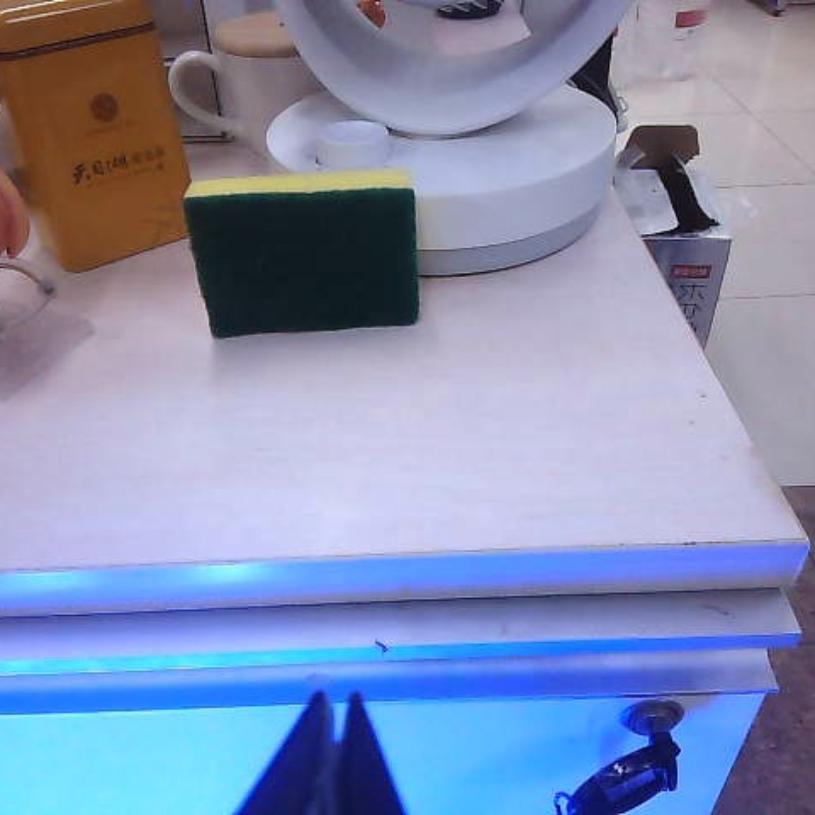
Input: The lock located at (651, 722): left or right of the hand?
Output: Right
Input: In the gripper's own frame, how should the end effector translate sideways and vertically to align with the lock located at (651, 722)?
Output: 0.099m right; 0.175m down
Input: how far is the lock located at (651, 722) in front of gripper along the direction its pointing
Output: 0.128m
